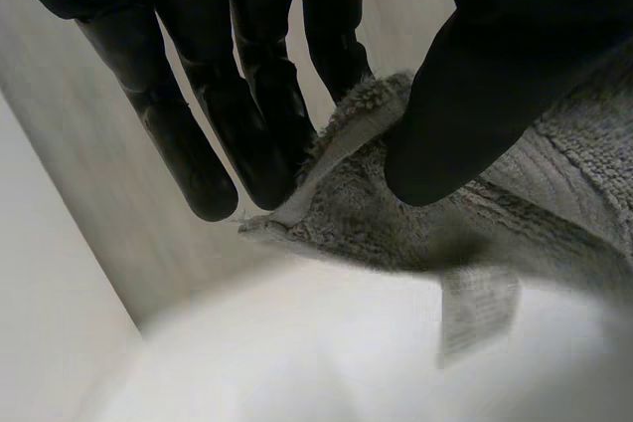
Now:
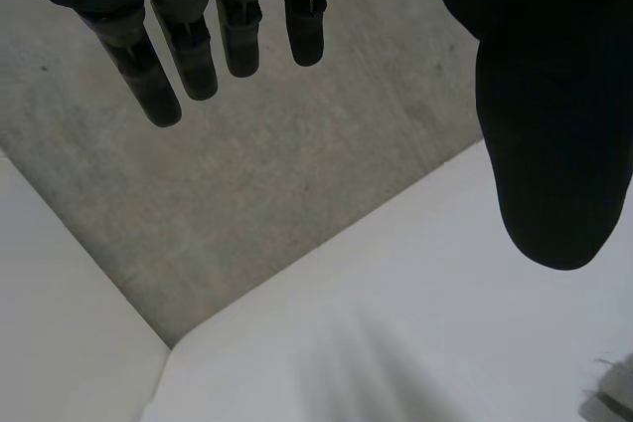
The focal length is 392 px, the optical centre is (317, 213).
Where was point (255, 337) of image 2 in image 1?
[231, 329]
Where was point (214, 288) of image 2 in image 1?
[193, 274]
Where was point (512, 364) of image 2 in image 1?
[488, 388]
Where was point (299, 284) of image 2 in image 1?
[281, 284]
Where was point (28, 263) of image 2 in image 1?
[11, 216]
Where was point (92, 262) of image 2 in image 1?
[76, 227]
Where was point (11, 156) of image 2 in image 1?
[12, 106]
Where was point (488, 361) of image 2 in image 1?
[465, 382]
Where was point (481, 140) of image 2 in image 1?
hidden
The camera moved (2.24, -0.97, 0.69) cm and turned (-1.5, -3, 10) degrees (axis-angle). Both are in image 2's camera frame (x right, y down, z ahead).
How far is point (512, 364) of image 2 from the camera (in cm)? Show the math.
In image 1: (488, 388)
Lens distortion: small
Corrected for the turn = (488, 388) rotated by (1.5, 3, -10) degrees = (539, 346)
Parallax in x = 539 - 512 = 27 px
Pixels from centre = 539 - 317 = 222 px
Depth = (focal length * move right - pixels from centre * move ahead) / parallax = (392 * 2.24 - 222 * 0.69) / 27 = (878.08 - 153.18) / 27 = 724.9 / 27 = 26.8 cm
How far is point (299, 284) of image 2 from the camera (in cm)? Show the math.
In image 1: (281, 284)
Lens distortion: small
Corrected for the turn = (281, 284) rotated by (1.5, 3, -10) degrees = (314, 277)
Parallax in x = 314 - 299 = 15 px
Pixels from centre = 314 - 317 = -3 px
Depth = (focal length * move right - pixels from centre * move ahead) / parallax = (392 * 2.24 - (-3) * 0.69) / 15 = (878.08 - (-2.07)) / 15 = 880.15 / 15 = 58.7 cm
